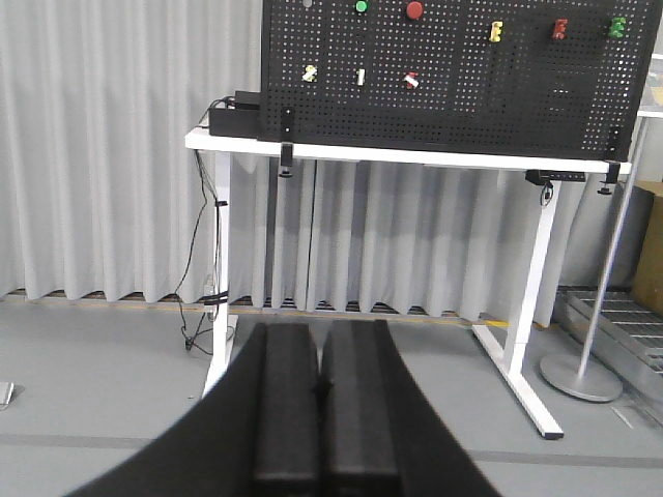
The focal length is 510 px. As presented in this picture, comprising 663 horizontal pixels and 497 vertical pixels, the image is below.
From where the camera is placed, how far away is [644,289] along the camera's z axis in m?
2.089

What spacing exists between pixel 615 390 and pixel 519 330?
0.399 metres

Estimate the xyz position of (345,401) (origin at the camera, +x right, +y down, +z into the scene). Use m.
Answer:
(0.004, 0.029, 0.086)

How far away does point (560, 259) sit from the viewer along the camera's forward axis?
2165 mm

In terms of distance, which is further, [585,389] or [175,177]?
[175,177]

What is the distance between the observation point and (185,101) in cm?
193.3

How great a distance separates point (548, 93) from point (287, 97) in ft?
2.195

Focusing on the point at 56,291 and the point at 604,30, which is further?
the point at 56,291

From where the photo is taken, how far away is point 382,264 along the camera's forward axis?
220.7cm

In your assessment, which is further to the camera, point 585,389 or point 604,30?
point 585,389

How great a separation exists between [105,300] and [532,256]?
169.0 centimetres

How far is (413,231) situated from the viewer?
2.132m

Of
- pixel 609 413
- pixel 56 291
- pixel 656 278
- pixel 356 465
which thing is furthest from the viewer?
pixel 56 291

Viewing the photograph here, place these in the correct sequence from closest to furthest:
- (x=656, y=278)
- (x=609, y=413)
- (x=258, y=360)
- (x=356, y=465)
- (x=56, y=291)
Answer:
(x=356, y=465) → (x=258, y=360) → (x=609, y=413) → (x=656, y=278) → (x=56, y=291)

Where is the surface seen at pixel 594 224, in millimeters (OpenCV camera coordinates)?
(1242, -10, 2328)

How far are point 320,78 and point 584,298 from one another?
5.286 feet

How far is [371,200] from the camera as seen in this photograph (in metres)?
2.074

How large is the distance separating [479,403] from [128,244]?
1.484 m

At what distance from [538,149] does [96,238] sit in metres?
1.696

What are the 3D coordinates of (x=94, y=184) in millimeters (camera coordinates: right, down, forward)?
(-894, -165, 2040)

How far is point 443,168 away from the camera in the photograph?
2.032 m

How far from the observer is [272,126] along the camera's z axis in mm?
1295

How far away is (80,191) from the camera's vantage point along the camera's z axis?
2.047m
